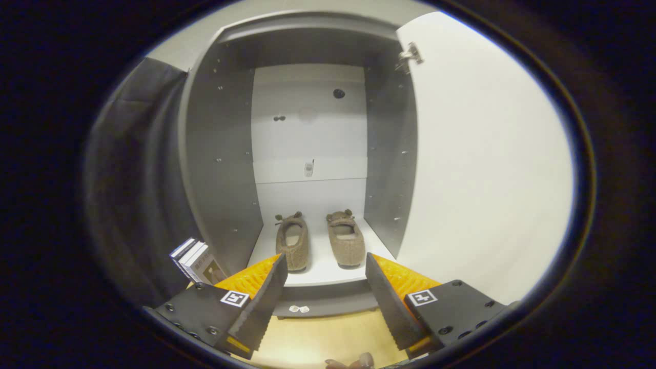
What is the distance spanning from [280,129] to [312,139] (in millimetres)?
103

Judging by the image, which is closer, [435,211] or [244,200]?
[435,211]

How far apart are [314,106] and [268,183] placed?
0.30 meters

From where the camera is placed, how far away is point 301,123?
0.45m

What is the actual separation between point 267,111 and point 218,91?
22.8cm

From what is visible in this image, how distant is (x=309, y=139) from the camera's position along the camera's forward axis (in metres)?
0.47

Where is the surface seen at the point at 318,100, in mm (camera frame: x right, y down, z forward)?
(-45, -316, 441)

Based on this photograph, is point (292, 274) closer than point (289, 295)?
Yes

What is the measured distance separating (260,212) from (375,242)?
35.8cm

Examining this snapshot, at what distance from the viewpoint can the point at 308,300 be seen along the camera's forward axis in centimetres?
40.7

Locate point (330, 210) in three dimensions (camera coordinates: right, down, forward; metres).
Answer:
(-0.008, 0.074, 0.546)

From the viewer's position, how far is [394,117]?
0.32 m

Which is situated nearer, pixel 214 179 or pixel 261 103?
pixel 214 179

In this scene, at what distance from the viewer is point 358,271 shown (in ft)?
1.03

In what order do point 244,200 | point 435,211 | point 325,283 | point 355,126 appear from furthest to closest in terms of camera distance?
point 355,126, point 244,200, point 325,283, point 435,211

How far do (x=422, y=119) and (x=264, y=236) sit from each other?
0.50 meters

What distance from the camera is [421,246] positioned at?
249 mm

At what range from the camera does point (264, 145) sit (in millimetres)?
453

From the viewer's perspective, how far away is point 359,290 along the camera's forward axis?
1.471 feet

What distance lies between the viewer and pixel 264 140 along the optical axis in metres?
0.45

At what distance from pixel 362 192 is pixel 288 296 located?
18.08 inches

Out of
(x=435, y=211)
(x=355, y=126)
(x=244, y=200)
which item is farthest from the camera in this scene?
(x=355, y=126)

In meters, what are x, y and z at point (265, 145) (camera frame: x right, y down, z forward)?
(-0.198, -0.156, 0.454)
